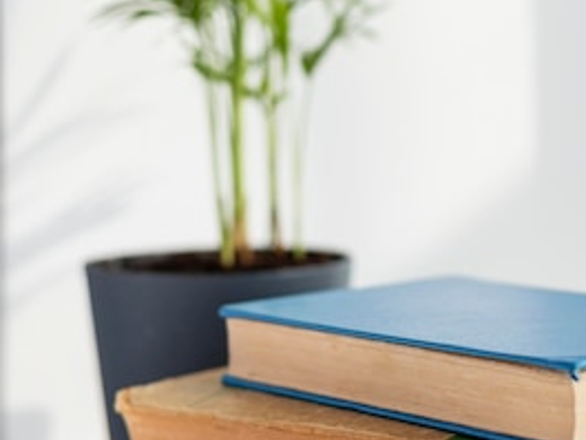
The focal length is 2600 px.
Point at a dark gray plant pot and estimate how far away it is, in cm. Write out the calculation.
Location: (180, 317)
Edge pixels: (98, 354), (346, 255)
Size in the image = √((346 - 98)² + (354 - 255)²) = 267 px
True size ≈ 10.1 cm
Distance from the camera = focal length · true size / size in the image = 2600 · 10.1 / 267 = 98.4 cm
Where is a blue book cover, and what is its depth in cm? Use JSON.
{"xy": [509, 348], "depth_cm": 77.4}
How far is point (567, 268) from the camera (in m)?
1.18
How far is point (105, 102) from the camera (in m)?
1.17
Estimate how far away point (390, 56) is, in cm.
117.6
